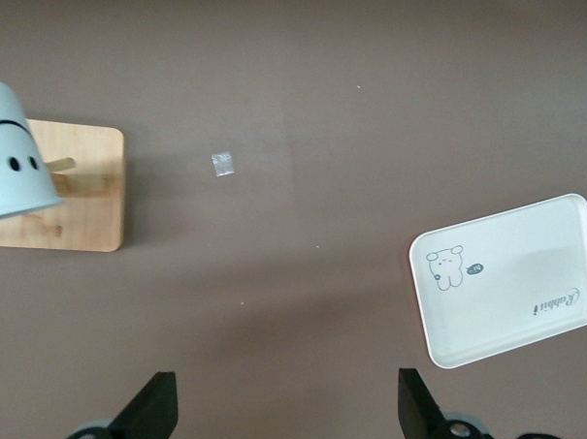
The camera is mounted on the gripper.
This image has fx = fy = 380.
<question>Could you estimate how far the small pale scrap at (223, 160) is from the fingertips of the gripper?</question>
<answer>40.0 cm.</answer>
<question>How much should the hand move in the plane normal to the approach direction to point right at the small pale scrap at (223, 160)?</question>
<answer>Left 11.3 cm, up 13.5 cm.</answer>
